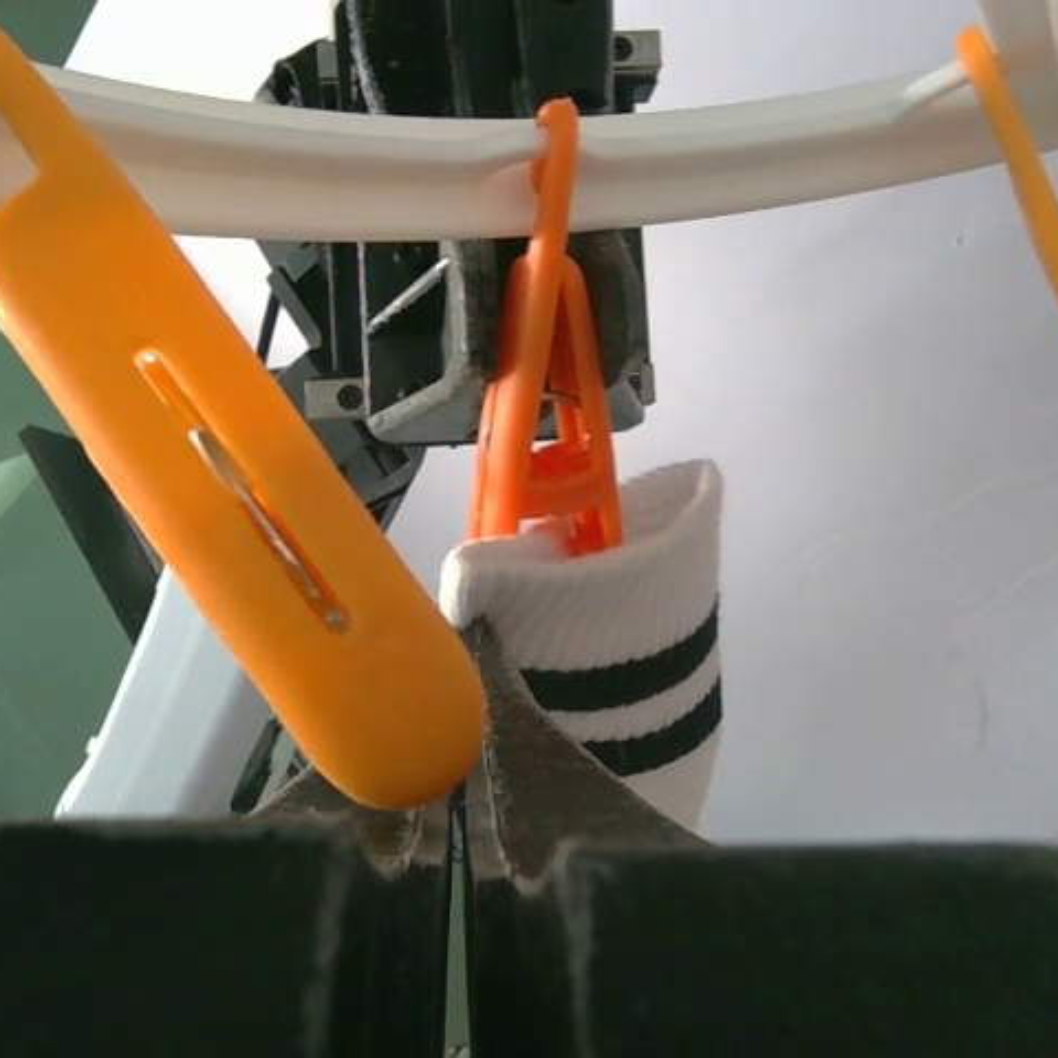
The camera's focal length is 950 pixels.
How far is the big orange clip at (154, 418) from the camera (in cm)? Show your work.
Physical size ≈ 1.7 cm
Endpoints: (95, 461), (249, 351)
Size in pixels = √((249 - 95)² + (461 - 351)²) = 189 px
Distance = focal length · physical size / size in pixels = 950 · 1.7 / 189 = 8.5 cm
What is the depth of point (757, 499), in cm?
56.5
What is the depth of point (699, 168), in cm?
14.4
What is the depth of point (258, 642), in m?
0.085
